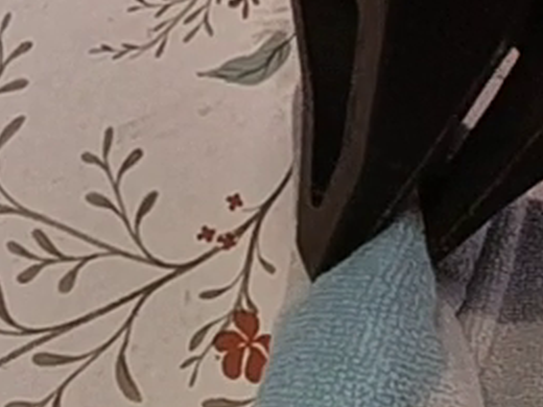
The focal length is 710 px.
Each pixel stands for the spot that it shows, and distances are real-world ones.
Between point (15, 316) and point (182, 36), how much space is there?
3.18 inches

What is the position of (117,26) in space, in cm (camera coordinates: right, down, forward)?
(-3.8, -4.5, 17.3)

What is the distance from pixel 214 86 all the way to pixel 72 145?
0.038 metres

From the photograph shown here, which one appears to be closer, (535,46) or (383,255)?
(535,46)

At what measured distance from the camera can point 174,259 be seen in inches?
6.23

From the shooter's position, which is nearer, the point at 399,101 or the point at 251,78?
the point at 399,101

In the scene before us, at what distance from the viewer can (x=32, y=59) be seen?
164 mm

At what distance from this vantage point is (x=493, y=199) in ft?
0.394

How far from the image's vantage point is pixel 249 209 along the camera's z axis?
16.7 cm

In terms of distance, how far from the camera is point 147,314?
6.02 inches

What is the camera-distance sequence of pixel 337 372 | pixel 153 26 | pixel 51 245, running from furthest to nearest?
pixel 153 26 → pixel 51 245 → pixel 337 372

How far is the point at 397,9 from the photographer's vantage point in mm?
87

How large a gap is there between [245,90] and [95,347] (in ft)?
0.239

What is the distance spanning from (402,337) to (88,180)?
0.266ft

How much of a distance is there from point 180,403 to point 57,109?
2.90 inches

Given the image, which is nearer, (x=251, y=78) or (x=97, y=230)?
(x=97, y=230)

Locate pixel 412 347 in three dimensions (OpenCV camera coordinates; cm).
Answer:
(2.4, 2.4, 11.6)

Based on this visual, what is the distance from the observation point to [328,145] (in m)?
0.132

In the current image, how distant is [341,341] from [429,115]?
0.040 m

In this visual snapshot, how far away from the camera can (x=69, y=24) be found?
0.170 meters

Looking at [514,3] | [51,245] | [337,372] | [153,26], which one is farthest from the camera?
[153,26]

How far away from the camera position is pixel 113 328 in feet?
0.492

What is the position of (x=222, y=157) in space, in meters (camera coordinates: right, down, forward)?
(-0.012, -0.011, 0.169)
